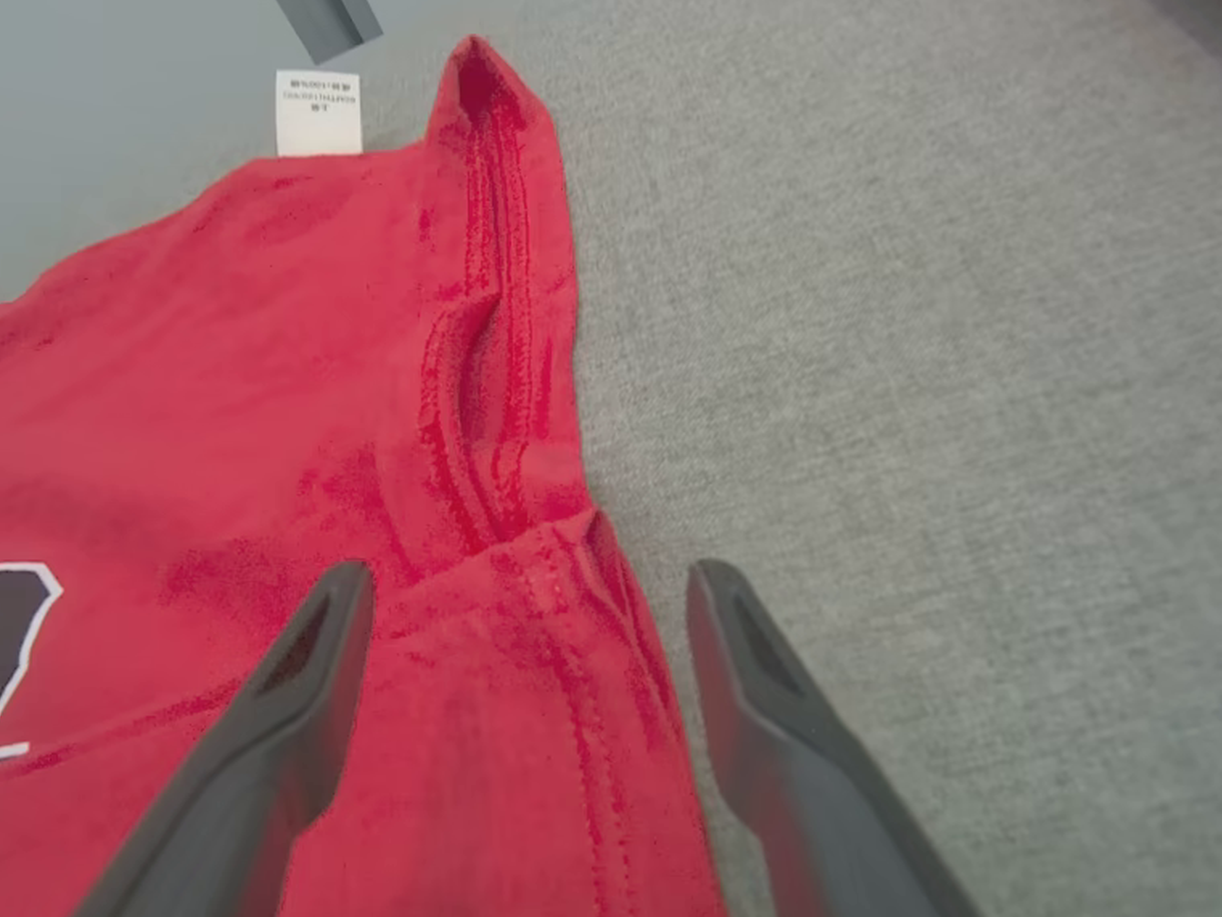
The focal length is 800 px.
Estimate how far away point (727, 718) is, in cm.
8.6
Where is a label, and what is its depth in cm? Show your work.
Location: (317, 94)
Edges: (277, 114), (359, 111)
Apparent size = sqrt((359 - 277)^2 + (114 - 111)^2) = 82 px
Real size: about 2.4 cm
Depth = focal length * real size / apparent size = 800 * 2.4 / 82 = 23.4 cm
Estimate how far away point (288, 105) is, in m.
0.23
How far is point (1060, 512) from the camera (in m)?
0.12
